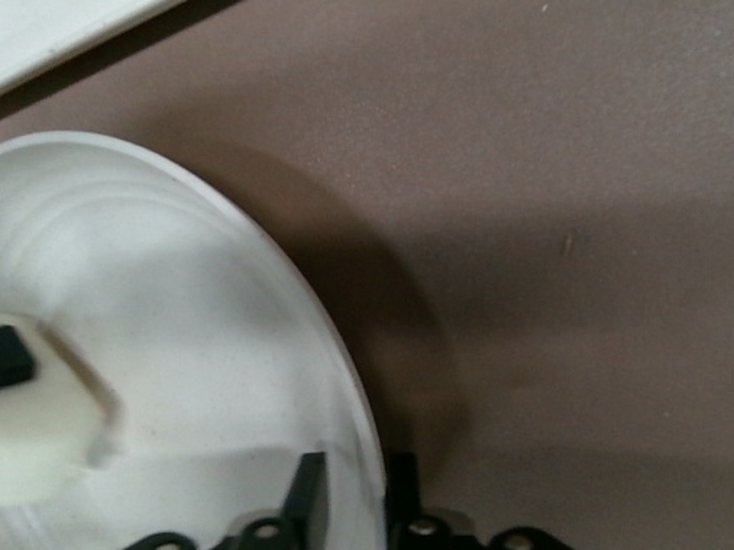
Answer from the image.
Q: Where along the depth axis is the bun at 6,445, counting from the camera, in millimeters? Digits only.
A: 169
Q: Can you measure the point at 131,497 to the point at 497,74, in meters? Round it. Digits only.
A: 0.19
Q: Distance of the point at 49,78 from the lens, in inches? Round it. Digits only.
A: 8
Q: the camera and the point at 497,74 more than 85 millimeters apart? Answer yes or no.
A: Yes
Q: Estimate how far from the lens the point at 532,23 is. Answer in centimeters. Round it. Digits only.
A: 12
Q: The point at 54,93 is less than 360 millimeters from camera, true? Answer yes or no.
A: Yes
